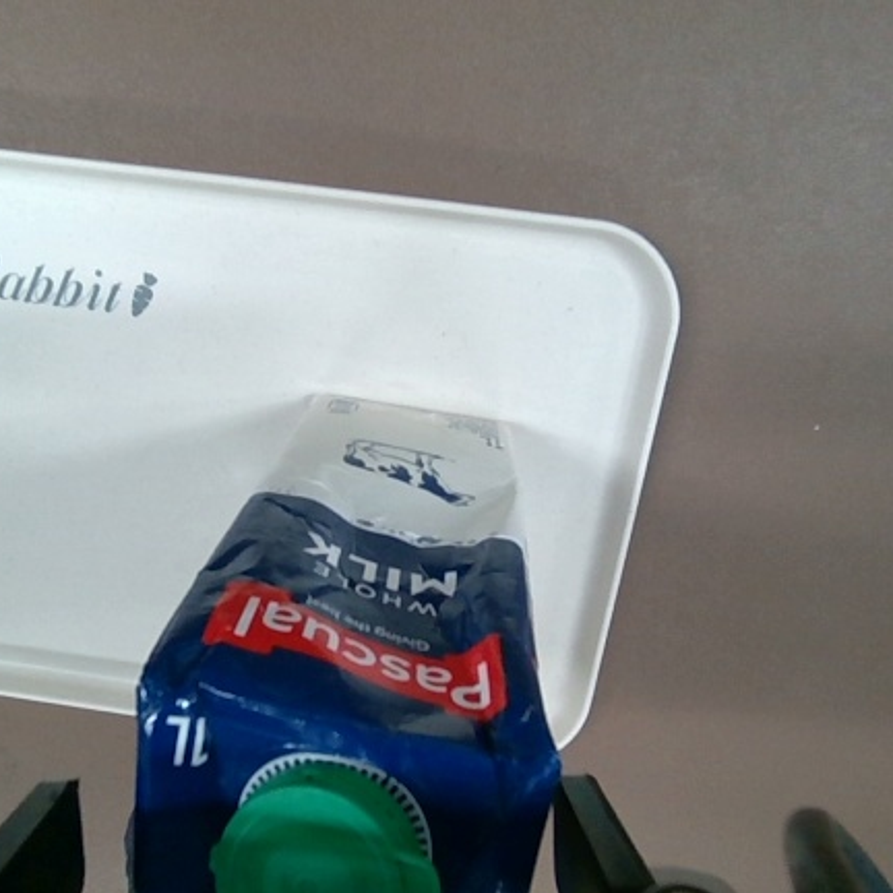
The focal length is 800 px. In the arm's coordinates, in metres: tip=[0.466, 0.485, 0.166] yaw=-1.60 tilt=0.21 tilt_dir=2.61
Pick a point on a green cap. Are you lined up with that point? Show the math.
Green cap: pixel (327, 883)
Spot straight below the gripper: (318, 790)
Gap right in the image: about 0.009 m
Gap up in the image: about 0.016 m (measured parallel to the ground, though from here the point appears below the landing spot)
Image right, in the arm's axes = (cos(yaw), sin(yaw)) = (cos(-1.60), sin(-1.60)) = (-0.029, -1.000)
Image up, in the arm's axes = (-sin(yaw), cos(yaw)) = (1.000, -0.029)
Move = gap right * image right + gap up * image up = 0.009 * (-0.029, -1.000) + 0.016 * (1.000, -0.029) = (0.016, -0.009) m
Target = tip + move = (0.466, 0.485) + (0.016, -0.009) = (0.482, 0.476) m
Distance to move = sqrt(0.016^2 + (-0.009)^2) = 0.018 m
Lined up (within 0.02 m)? 0.018 < 0.02, so yes
